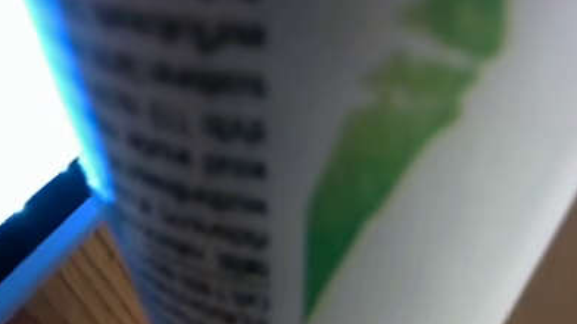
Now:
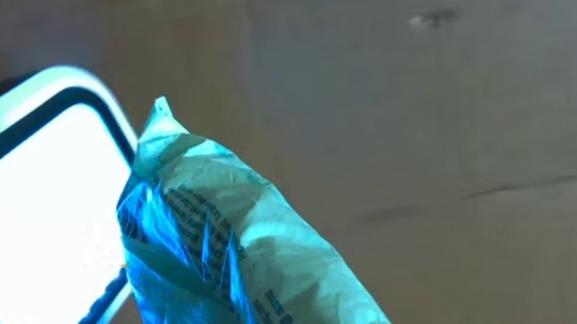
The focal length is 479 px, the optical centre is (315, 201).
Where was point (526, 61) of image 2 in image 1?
out of view
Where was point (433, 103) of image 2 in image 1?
out of view
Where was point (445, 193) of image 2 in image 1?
out of view
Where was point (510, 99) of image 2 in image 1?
out of view
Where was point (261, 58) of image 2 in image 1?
out of view
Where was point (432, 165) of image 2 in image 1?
out of view
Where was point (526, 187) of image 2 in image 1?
out of view
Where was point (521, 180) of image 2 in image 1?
out of view
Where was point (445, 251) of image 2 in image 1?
out of view
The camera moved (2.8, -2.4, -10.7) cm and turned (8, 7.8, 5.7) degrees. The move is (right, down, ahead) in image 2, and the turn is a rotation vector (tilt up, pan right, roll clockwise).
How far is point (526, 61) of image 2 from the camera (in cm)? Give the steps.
Match in image 1: out of view, so can't triangulate
Depth ≈ 24.2 cm
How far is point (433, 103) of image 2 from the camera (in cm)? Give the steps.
Match in image 1: out of view, so can't triangulate
Depth ≈ 25.4 cm
